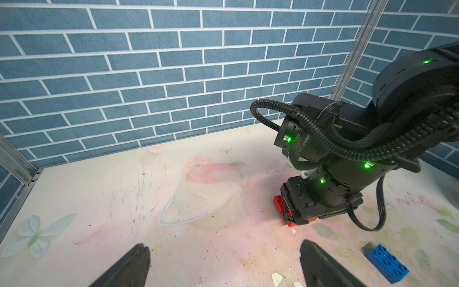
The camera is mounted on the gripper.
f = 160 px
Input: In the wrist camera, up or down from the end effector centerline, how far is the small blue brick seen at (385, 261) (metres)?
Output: down: 0.200
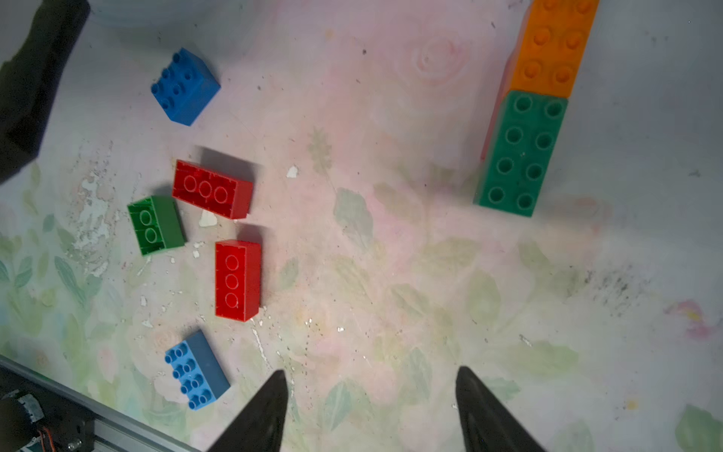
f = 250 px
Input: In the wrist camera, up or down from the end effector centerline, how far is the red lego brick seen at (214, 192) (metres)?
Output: up: 0.019
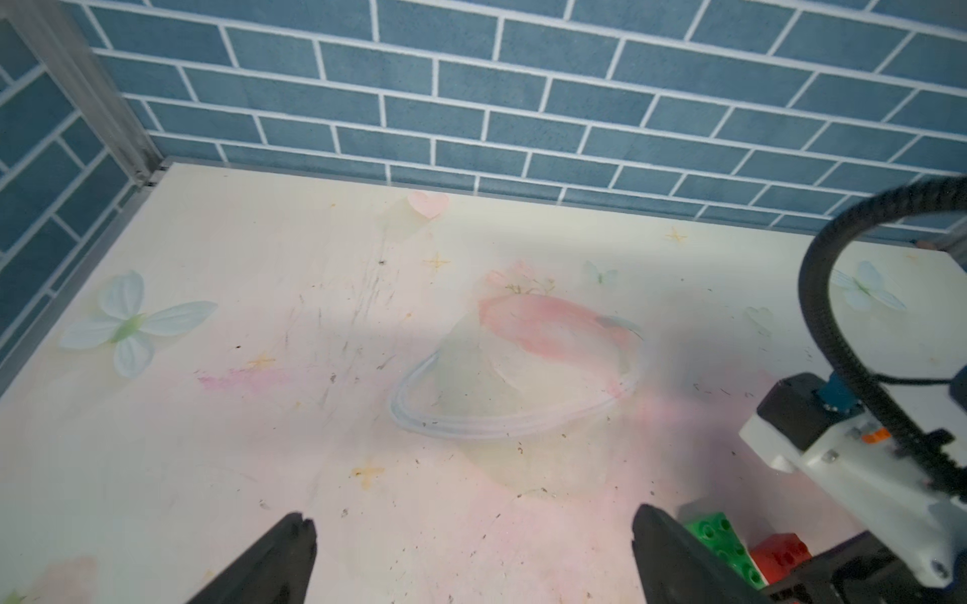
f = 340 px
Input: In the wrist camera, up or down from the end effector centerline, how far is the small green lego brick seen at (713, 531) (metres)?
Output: down: 0.156
